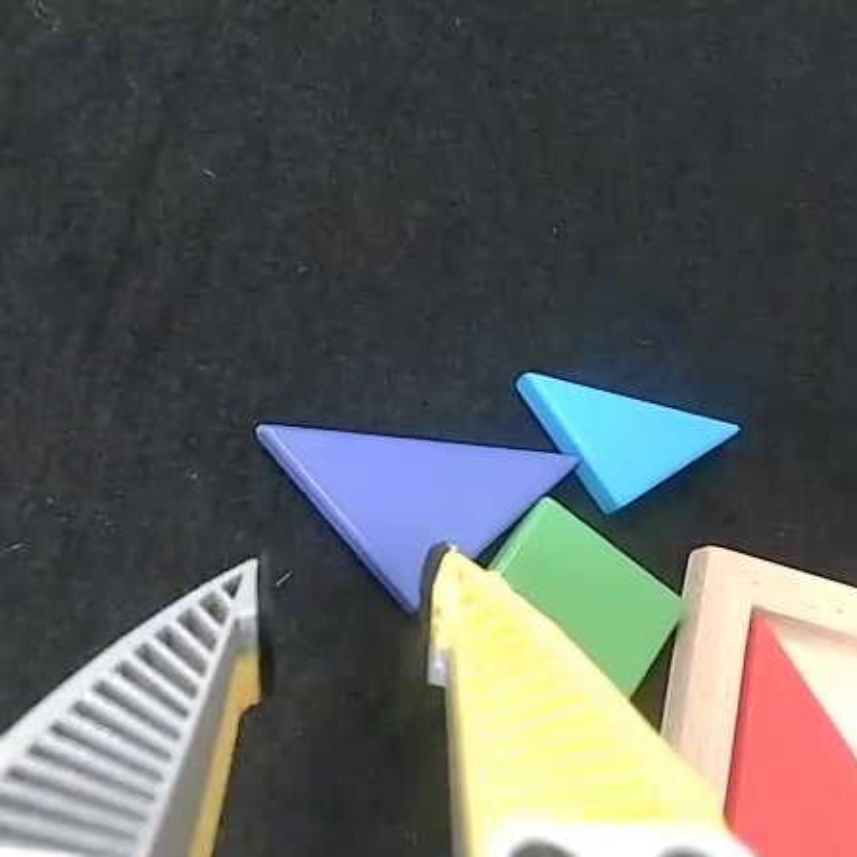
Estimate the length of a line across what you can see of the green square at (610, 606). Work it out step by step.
Actual span ≈ 3.6 cm
Endpoints: (518, 523), (660, 652)
Span in the image = √((660 − 518)² + (652 − 523)²) = 192 px
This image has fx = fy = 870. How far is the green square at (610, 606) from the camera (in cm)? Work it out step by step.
Distance from the camera = focal length × actual span / span in the image = 870 × 3.6 / 192 = 16.3 cm
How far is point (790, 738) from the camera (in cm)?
16.8
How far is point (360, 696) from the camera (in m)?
0.17
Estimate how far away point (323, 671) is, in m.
0.17
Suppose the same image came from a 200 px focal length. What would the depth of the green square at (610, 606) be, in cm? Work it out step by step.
Distance from the camera = focal length × actual span / span in the image = 200 × 3.6 / 192 = 3.8 cm
